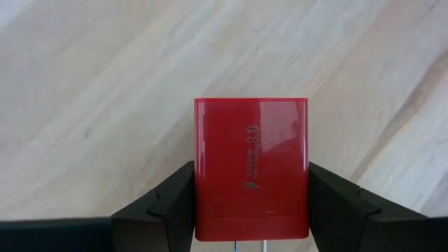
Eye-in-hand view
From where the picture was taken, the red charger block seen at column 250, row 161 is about 8.7 centimetres away.
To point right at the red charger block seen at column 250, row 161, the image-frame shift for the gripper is up.
